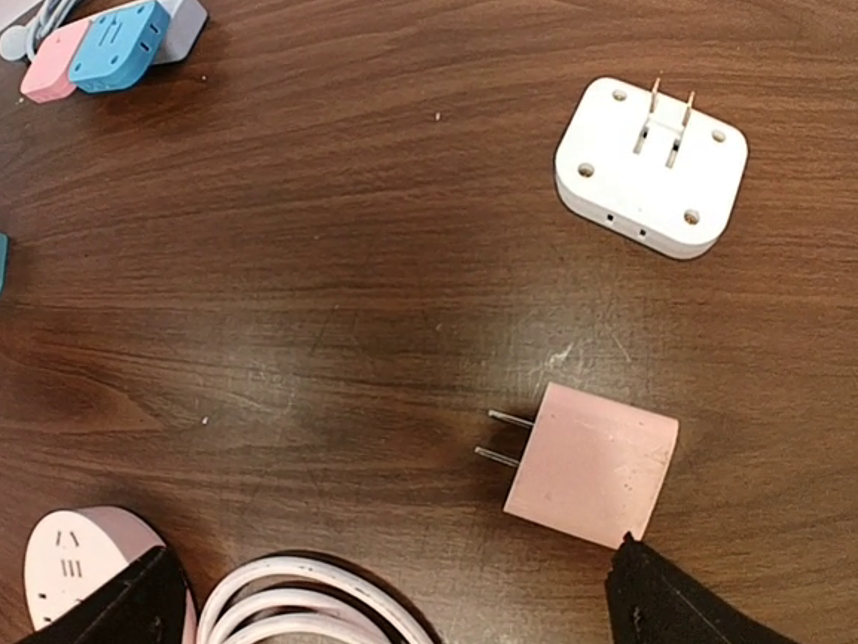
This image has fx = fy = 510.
From the camera's view, is my hand to the right of the white adapter at column 650, row 165?
no
State whether the loose pink adapter at column 591, row 467 appears to the left or right of the gripper in the photo.
right
Can you tell me whether moving the gripper 4.4 cm forward would leave its fingertips short of the white adapter at column 650, row 165?
yes
Should the gripper go up or down in the frame to approach the white adapter at column 650, row 165?
up
Up or down: where is the loose pink adapter at column 591, row 467 in the image relative to the white adapter at column 650, row 165?
down
